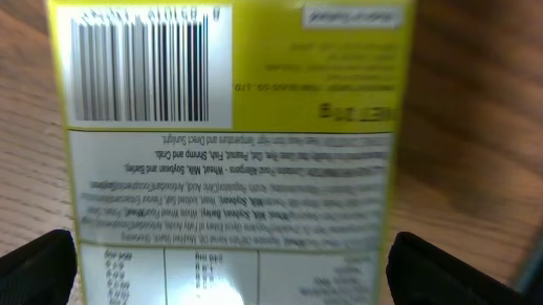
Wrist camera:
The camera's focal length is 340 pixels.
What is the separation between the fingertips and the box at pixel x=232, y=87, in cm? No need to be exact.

About 5 cm

